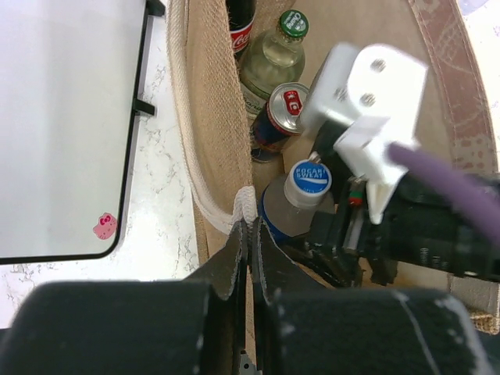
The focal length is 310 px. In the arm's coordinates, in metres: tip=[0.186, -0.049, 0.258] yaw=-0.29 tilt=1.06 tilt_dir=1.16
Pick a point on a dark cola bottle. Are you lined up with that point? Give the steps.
Dark cola bottle: at (241, 23)
Going straight down, the gripper lands at: (213, 236)
Offset right in the image ≈ 0.011 m
Offset up in the image ≈ 0.187 m
Image right, in the arm's axes = (cos(yaw), sin(yaw)) = (cos(-0.29), sin(-0.29)) = (0.958, -0.286)
Image up, in the arm's axes = (-sin(yaw), cos(yaw)) = (0.286, 0.958)
Move = offset right · image right + offset up · image up = 0.011 · (0.958, -0.286) + 0.187 · (0.286, 0.958) = (0.064, 0.176) m
Target = tip + move = (0.186, -0.049) + (0.064, 0.176) = (0.250, 0.127) m
Length of the move = √(0.064² + 0.176²) = 0.187 m
Lined up (within 0.02 m)? 0.187 ≥ 0.02, so no
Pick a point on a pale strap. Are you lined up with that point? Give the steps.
Pale strap: at (181, 94)
Going straight down, the gripper lands at: (213, 236)
Offset right in the image ≈ -0.036 m
Offset up in the image ≈ 0.078 m
Image right, in the arm's axes = (cos(yaw), sin(yaw)) = (cos(-0.29), sin(-0.29)) = (0.958, -0.286)
Image up, in the arm's axes = (-sin(yaw), cos(yaw)) = (0.286, 0.958)
Move = offset right · image right + offset up · image up = -0.036 · (0.958, -0.286) + 0.078 · (0.286, 0.958) = (-0.012, 0.085) m
Target = tip + move = (0.186, -0.049) + (-0.012, 0.085) = (0.174, 0.036) m
Length of the move = √((-0.012)² + 0.085²) = 0.086 m
Lined up (within 0.02 m)? 0.086 ≥ 0.02, so no
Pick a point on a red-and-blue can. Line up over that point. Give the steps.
Red-and-blue can: at (280, 113)
Going straight down, the gripper lands at: (213, 236)
Offset right in the image ≈ 0.052 m
Offset up in the image ≈ 0.110 m
Image right, in the arm's axes = (cos(yaw), sin(yaw)) = (cos(-0.29), sin(-0.29)) = (0.958, -0.286)
Image up, in the arm's axes = (-sin(yaw), cos(yaw)) = (0.286, 0.958)
Move = offset right · image right + offset up · image up = 0.052 · (0.958, -0.286) + 0.110 · (0.286, 0.958) = (0.081, 0.091) m
Target = tip + move = (0.186, -0.049) + (0.081, 0.091) = (0.267, 0.042) m
Length of the move = √(0.081² + 0.091²) = 0.122 m
Already lined up (within 0.02 m)? 0.122 ≥ 0.02, so no
